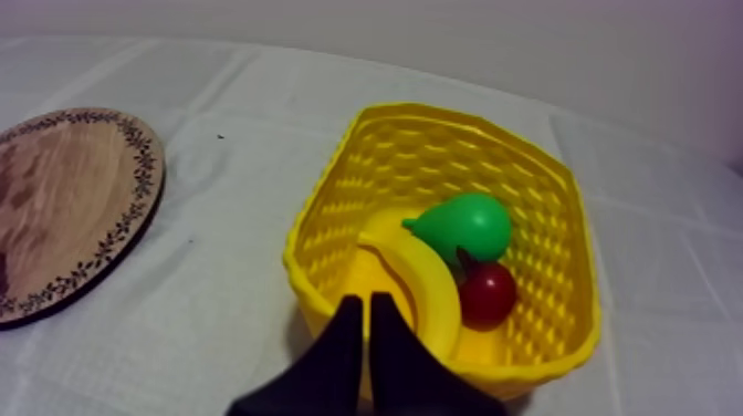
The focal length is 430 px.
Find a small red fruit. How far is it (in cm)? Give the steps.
Pixel: (489, 287)
Edge pixels: (486, 262), (489, 327)
Size in pixels = sqrt((489 - 486)**2 + (327 - 262)**2) = 65 px
Actual size ~ 4.9 cm
Distance = focal length * actual size / size in pixels = 430 * 4.9 / 65 = 32.4 cm
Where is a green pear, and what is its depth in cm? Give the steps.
Pixel: (466, 222)
Edge pixels: (432, 248), (507, 214)
Size in pixels = sqrt((507 - 432)**2 + (248 - 214)**2) = 82 px
Actual size ~ 6.4 cm
Distance = focal length * actual size / size in pixels = 430 * 6.4 / 82 = 33.6 cm
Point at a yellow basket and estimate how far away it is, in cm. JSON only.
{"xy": [421, 154], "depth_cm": 35.6}
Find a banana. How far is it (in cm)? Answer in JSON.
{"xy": [411, 258], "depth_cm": 32.0}
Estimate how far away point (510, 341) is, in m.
0.298
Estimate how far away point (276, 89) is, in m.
0.515
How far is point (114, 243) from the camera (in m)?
0.295
